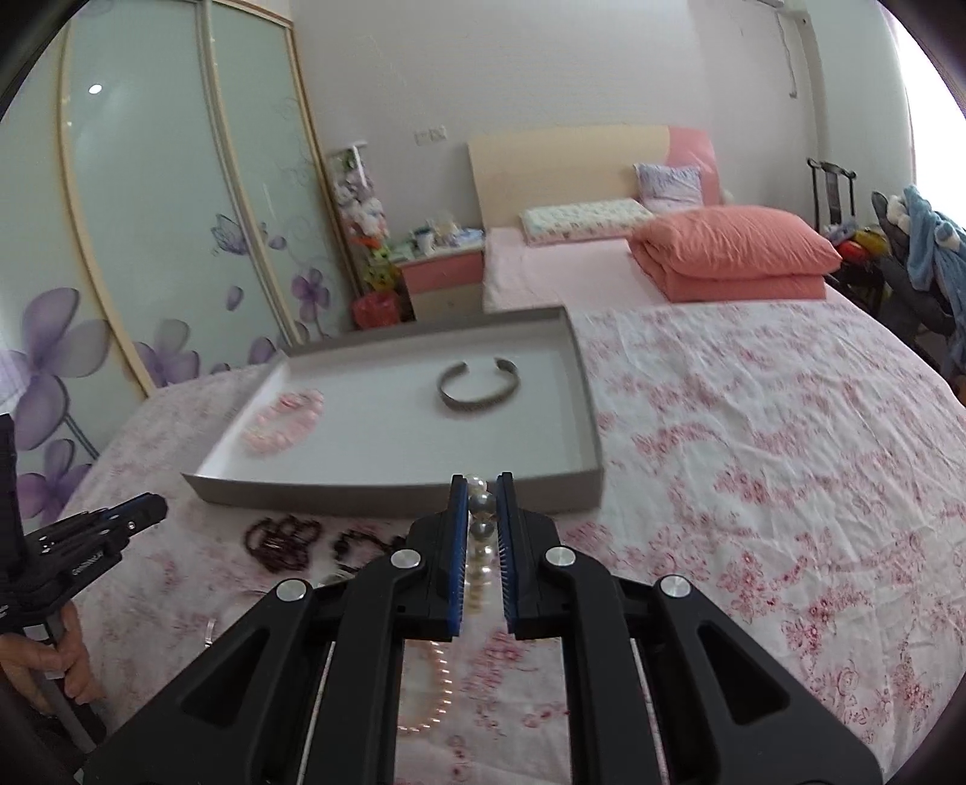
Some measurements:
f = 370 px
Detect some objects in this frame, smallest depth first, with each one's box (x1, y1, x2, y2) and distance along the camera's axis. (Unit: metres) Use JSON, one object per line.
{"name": "black beaded bracelet", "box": [332, 530, 405, 575], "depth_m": 0.197}
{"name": "dark brown beaded bracelet", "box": [244, 515, 322, 573], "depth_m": 0.202}
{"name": "white tray", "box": [184, 308, 603, 517], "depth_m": 0.277}
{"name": "pink beaded bracelet", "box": [242, 389, 324, 455], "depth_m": 0.317}
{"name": "silver bangle", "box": [437, 358, 520, 412], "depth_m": 0.319}
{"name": "pink folded quilt", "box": [631, 206, 842, 281], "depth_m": 0.866}
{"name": "green patterned pillow", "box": [521, 199, 653, 246], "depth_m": 1.539}
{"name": "purple pillow", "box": [635, 164, 703, 214], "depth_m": 1.650}
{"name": "pink nightstand", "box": [394, 242, 485, 321], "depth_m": 1.912}

